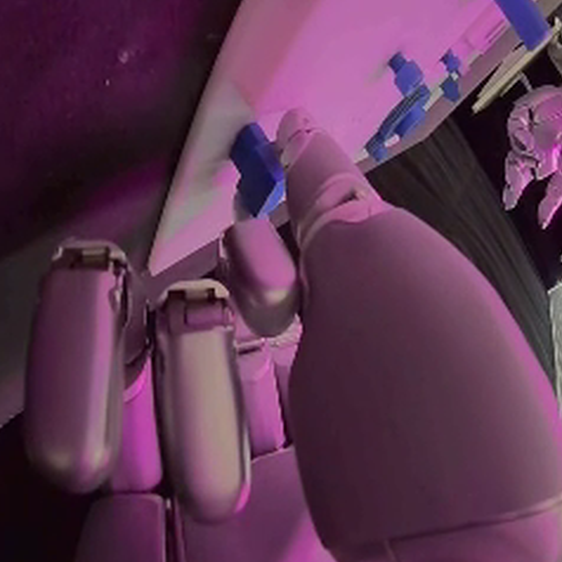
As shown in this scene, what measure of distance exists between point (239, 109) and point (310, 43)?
38 mm

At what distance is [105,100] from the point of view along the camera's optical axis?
0.240 ft

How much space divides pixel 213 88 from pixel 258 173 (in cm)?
3.3

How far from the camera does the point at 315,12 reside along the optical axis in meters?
0.069

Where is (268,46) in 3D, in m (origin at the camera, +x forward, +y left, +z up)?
(0.078, 0.005, 0.051)

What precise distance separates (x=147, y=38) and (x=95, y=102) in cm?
1.9

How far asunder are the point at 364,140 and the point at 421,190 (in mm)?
1252

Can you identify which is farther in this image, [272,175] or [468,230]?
[468,230]

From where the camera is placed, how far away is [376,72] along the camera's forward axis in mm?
129

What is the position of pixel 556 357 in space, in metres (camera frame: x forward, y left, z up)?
(1.812, -2.057, -0.513)

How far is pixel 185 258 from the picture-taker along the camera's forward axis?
0.661 ft

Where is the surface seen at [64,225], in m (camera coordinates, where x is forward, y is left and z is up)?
(0.097, 0.075, 0.014)

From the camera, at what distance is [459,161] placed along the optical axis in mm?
1948

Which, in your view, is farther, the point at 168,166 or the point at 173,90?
the point at 168,166

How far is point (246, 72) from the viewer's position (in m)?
0.085

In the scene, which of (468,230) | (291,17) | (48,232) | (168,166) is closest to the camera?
(291,17)

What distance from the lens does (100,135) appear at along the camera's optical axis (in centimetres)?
8.1

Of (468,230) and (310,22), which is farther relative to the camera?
(468,230)

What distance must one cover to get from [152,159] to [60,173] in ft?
0.115

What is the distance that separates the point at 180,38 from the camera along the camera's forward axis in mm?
74

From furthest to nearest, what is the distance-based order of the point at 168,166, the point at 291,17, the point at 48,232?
the point at 168,166 > the point at 48,232 > the point at 291,17

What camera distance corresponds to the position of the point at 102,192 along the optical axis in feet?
0.331

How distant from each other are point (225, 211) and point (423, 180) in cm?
148.3
